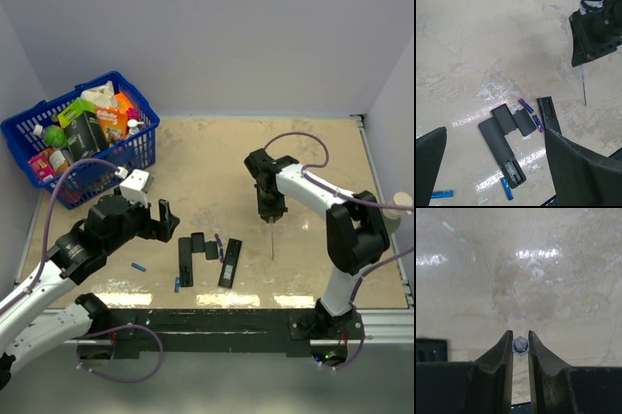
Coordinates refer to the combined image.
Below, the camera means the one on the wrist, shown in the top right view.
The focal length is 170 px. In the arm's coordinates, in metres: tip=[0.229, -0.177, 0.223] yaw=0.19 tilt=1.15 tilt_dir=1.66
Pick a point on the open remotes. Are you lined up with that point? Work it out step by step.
Open remotes: at (501, 150)
Spot straight below the gripper: (475, 145)
Error right in the picture ≈ 0.051 m
Error up in the picture ≈ -0.009 m
Picture right, in the arm's axes = (cos(yaw), sin(yaw)) = (cos(0.19), sin(0.19)) = (0.982, 0.189)
Picture up, in the arm's axes = (-sin(yaw), cos(yaw)) = (-0.189, 0.982)
Move = error right × picture right + error up × picture up = 0.051 × (0.982, 0.189) + (-0.009) × (-0.189, 0.982) = (0.052, 0.001) m
Target = tip + move = (0.229, -0.177) + (0.052, 0.001) = (0.281, -0.176) m
Length of the move = √(0.052² + 0.001²) = 0.052 m
Lined up (within 0.02 m)? 0.052 ≥ 0.02, so no
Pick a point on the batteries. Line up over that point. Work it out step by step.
Batteries: at (526, 104)
Spot straight below the gripper: (475, 145)
Error right in the picture ≈ 0.109 m
Error up in the picture ≈ 0.093 m
Picture right, in the arm's axes = (cos(yaw), sin(yaw)) = (cos(0.19), sin(0.19)) = (0.982, 0.189)
Picture up, in the arm's axes = (-sin(yaw), cos(yaw)) = (-0.189, 0.982)
Move = error right × picture right + error up × picture up = 0.109 × (0.982, 0.189) + 0.093 × (-0.189, 0.982) = (0.089, 0.112) m
Target = tip + move = (0.229, -0.177) + (0.089, 0.112) = (0.318, -0.065) m
Length of the move = √(0.089² + 0.112²) = 0.143 m
Lined up already (within 0.02 m)? 0.143 ≥ 0.02, so no
